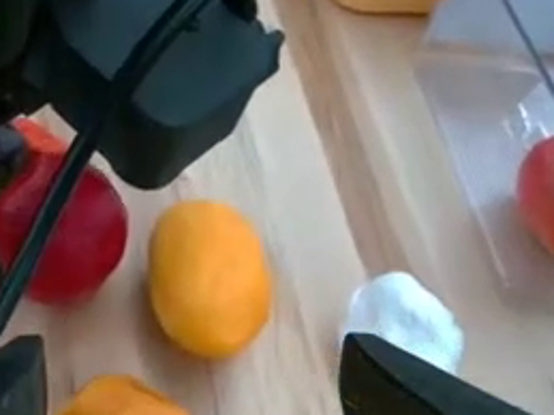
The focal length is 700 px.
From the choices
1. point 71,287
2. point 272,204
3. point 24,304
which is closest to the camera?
point 71,287

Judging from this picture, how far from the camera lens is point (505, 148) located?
0.502 metres

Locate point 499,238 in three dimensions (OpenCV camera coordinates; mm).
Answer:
(128, 20, 447)

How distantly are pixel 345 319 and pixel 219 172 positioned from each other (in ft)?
0.389

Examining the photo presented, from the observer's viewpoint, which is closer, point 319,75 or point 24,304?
point 24,304

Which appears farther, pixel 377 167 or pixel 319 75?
pixel 319 75

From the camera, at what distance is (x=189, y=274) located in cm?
30.5

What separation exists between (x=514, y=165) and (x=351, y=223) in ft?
0.445

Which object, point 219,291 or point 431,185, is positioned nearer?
point 219,291

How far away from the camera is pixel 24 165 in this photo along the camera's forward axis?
1.038ft

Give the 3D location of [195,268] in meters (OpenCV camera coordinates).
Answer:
(-0.036, 0.027, 0.306)

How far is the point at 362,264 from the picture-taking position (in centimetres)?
40.4

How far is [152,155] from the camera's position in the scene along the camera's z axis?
187 millimetres

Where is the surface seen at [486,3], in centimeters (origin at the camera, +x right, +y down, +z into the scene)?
(13.5, -13.6, 51.2)

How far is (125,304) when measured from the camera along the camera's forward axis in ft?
1.115

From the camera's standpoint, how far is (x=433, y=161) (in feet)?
1.557

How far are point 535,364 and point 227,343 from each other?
0.185 m

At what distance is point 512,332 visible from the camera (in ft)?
1.337

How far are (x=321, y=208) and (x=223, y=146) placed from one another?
0.227 ft

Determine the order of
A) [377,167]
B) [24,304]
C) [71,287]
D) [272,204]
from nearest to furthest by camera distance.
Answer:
[71,287]
[24,304]
[272,204]
[377,167]

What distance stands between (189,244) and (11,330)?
3.73 inches

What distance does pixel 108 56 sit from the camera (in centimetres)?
18.1

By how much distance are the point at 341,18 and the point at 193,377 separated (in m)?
0.318
